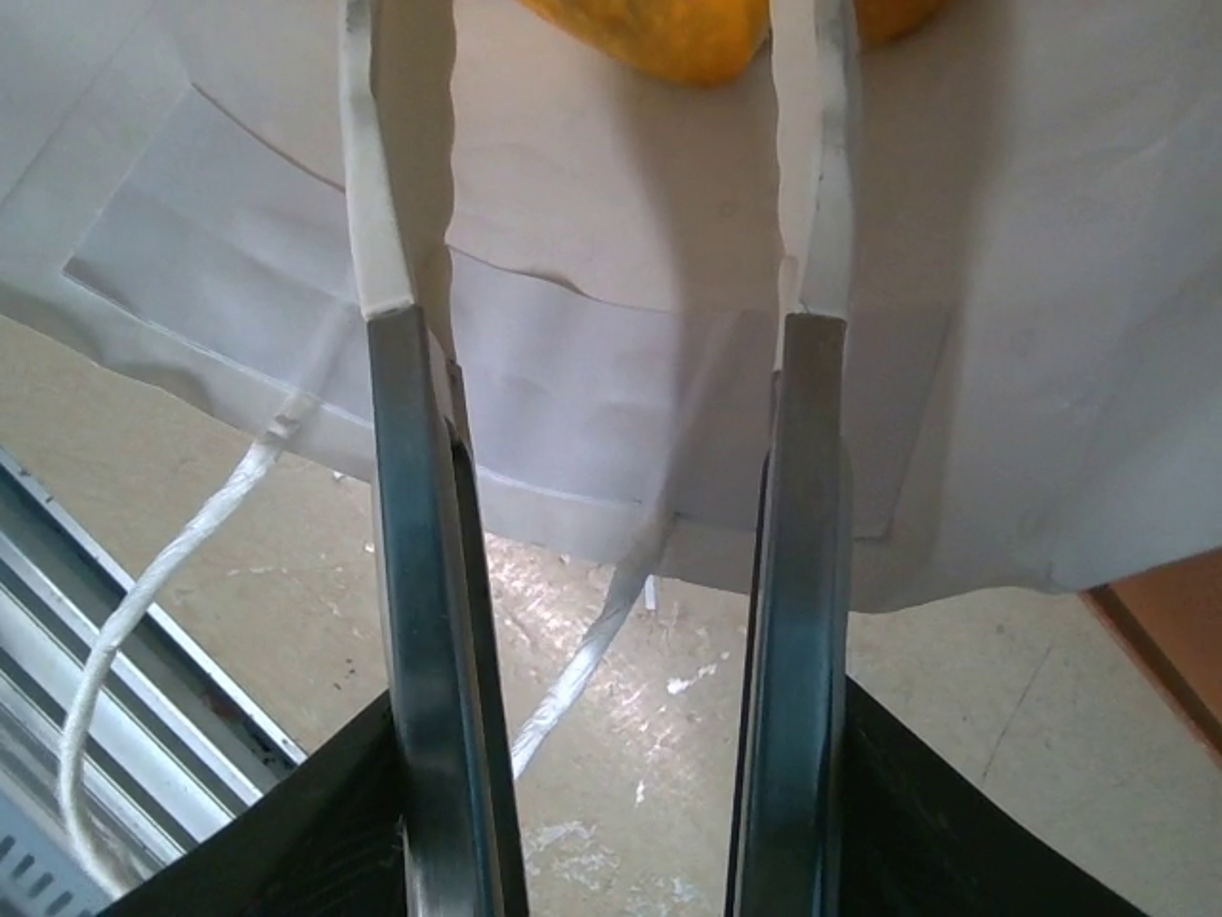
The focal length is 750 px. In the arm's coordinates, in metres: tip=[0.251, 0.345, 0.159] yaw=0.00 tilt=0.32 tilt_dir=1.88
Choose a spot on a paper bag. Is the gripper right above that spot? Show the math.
Paper bag: pixel (573, 402)
Spot straight below the gripper: (670, 480)
Gap right in the picture ≈ -0.030 m
Gap up in the picture ≈ 0.024 m
Picture right, in the arm's axes = (cos(yaw), sin(yaw)) = (cos(0.00), sin(0.00)) = (1.000, 0.000)
Picture up, in the arm's axes = (-sin(yaw), cos(yaw)) = (0.000, 1.000)
Move = gap right × picture right + gap up × picture up = -0.030 × (1.000, 0.000) + 0.024 × (0.000, 1.000) = (-0.030, 0.024) m
Goal = tip + move = (0.251, 0.345) + (-0.030, 0.024) = (0.221, 0.369) m
Length of the move = √((-0.030)² + 0.024²) = 0.038 m
Lined up (within 0.02 m)? 0.038 ≥ 0.02, so no
